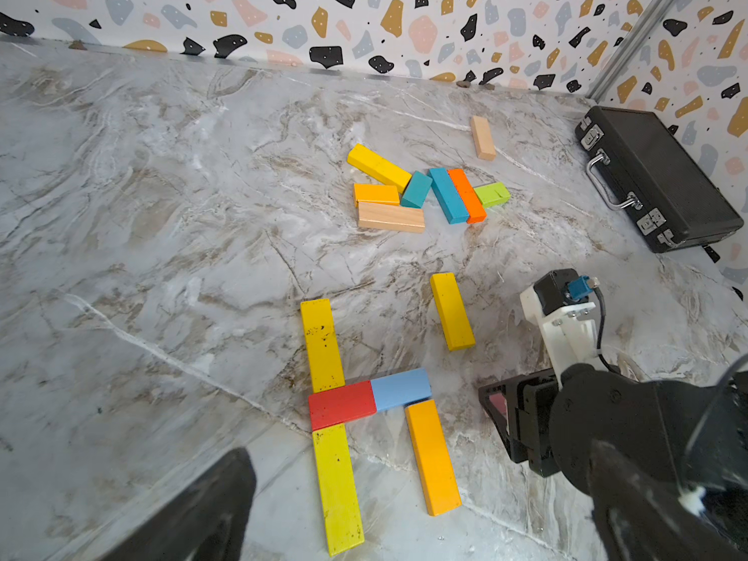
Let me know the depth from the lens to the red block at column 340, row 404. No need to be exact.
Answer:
I'd estimate 32 cm.
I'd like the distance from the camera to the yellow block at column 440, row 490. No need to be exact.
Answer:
About 31 cm.
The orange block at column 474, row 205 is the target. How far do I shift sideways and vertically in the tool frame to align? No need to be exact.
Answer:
The sideways and vertical offset from the gripper's axis to the orange block at column 474, row 205 is 8 cm to the right and 6 cm down.
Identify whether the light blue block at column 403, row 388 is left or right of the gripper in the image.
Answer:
I'm going with left.
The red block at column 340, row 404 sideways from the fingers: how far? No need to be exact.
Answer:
7 cm to the left.
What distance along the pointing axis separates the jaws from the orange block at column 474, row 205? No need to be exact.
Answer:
About 43 cm along the axis.
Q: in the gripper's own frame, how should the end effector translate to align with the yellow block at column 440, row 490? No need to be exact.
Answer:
The move is 2 cm to the right and 22 cm down.
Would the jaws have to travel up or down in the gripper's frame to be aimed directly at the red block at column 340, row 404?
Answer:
In the tool frame, the vertical direction toward the red block at column 340, row 404 is down.
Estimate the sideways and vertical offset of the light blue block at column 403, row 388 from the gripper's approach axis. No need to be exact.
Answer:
The in-plane displacement from the gripper axis to the light blue block at column 403, row 388 amounts to 2 cm to the left and 17 cm down.
